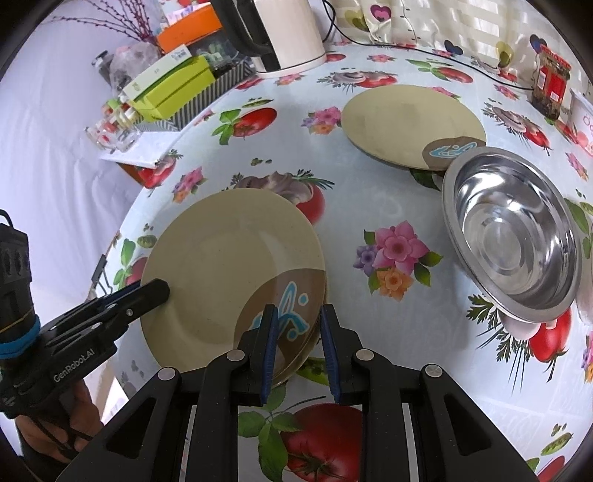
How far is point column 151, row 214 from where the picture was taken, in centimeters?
25.6

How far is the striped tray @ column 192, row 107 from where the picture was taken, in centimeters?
33.9

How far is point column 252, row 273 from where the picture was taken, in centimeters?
14.9

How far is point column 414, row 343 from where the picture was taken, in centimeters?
11.8

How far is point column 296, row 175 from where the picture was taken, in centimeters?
20.1

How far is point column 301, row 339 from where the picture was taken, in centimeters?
11.5

